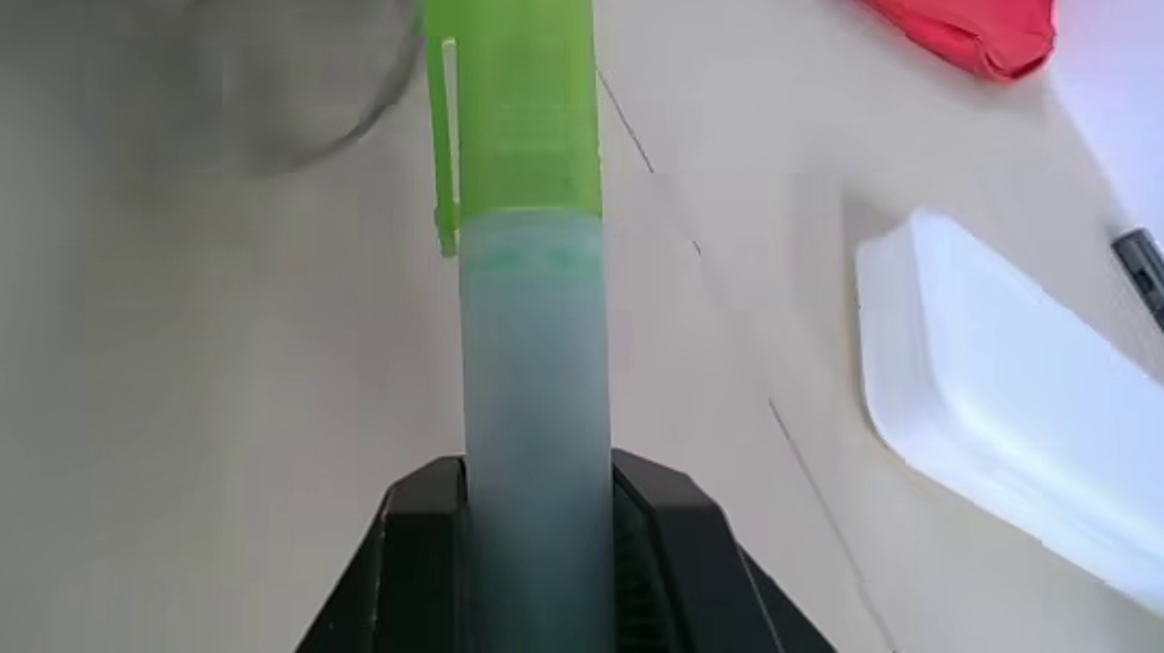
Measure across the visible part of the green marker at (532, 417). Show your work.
Actual size ≈ 1.5 cm
Edges: (466, 421), (607, 414)
Size in the image = √((607 - 466)² + (421 - 414)²) = 141 px
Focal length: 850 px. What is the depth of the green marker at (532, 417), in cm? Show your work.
Depth = focal length · actual size / size in the image = 850 · 1.5 / 141 = 9.0 cm
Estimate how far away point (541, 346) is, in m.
0.086
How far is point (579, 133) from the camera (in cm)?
9.0
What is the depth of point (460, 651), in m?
0.062
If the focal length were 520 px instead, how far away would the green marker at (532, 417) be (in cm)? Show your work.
Depth = focal length · actual size / size in the image = 520 · 1.5 / 141 = 5.5 cm
